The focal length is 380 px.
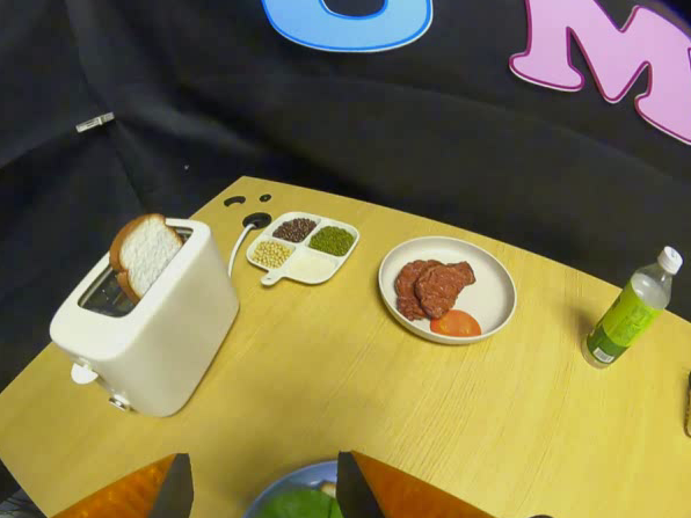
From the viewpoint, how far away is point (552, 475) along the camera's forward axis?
0.32m

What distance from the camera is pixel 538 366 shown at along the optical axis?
44.3 cm

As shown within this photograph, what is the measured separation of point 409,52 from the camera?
525 millimetres

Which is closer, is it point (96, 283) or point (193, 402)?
point (96, 283)

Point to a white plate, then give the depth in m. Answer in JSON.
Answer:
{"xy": [493, 299], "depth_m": 0.530}

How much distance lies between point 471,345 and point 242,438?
31.7 cm

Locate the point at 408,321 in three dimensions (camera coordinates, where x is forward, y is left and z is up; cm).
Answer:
(47.8, -8.3, -8.9)

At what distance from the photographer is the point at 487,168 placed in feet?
2.03

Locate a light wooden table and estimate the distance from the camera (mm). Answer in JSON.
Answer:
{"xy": [394, 401], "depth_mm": 414}

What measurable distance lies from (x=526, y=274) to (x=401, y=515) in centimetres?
57.6

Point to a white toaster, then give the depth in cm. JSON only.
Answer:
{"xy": [148, 338], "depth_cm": 31.6}

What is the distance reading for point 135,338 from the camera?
30.0 centimetres

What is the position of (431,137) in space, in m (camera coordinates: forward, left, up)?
(0.627, -0.158, 0.245)

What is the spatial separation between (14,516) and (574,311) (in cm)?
186.6

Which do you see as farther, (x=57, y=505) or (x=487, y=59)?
(x=487, y=59)

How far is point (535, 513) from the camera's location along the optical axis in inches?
11.35

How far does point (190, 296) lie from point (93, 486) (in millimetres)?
296

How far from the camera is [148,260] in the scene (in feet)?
1.16

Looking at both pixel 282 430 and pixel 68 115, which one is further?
pixel 68 115

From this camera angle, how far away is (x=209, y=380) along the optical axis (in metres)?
0.43

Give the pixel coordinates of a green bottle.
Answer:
(631,311)
